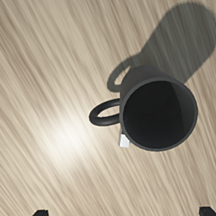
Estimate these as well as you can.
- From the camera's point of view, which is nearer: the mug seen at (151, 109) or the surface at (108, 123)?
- the surface at (108, 123)
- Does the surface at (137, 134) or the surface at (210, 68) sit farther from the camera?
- the surface at (210, 68)
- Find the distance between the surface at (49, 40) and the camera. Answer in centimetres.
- 27.6 cm
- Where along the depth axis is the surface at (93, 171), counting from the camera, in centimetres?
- 32.9 cm
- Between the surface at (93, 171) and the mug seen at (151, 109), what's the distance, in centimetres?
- 13.5 cm
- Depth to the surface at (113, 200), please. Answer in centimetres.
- 34.4 cm
